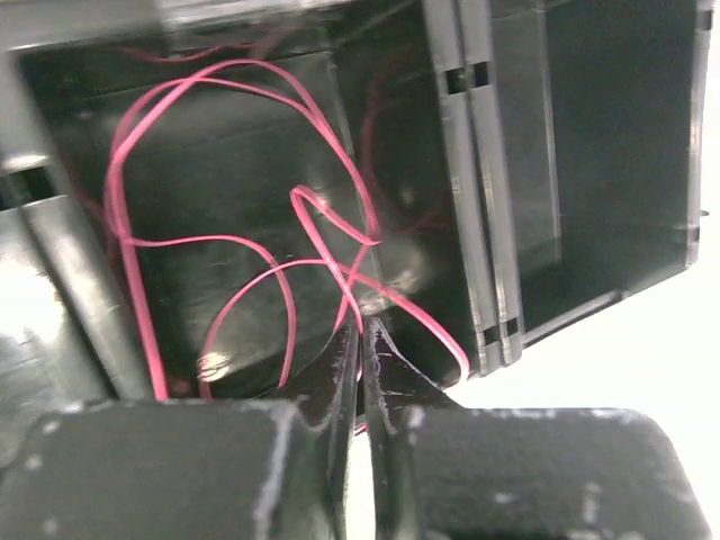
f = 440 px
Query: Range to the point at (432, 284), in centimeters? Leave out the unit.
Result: 17.3
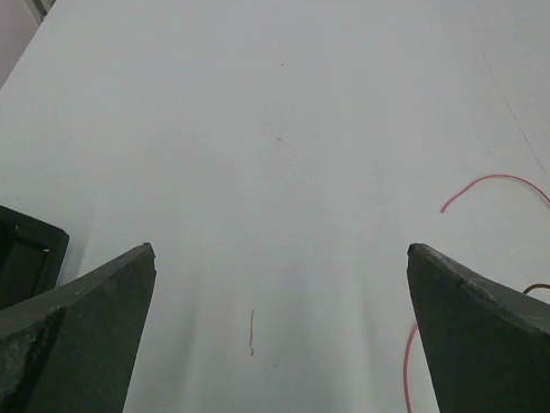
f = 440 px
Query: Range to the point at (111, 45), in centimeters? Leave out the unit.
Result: 42.1
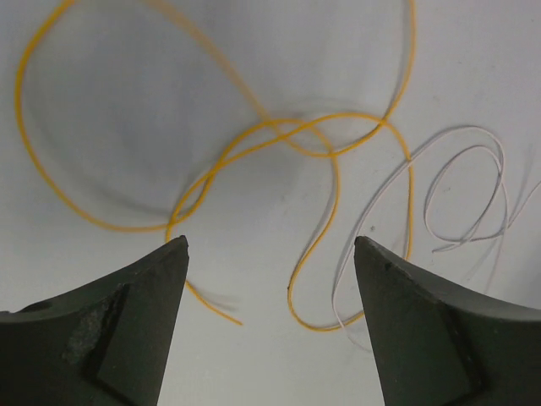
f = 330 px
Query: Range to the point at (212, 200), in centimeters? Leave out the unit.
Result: 17.0
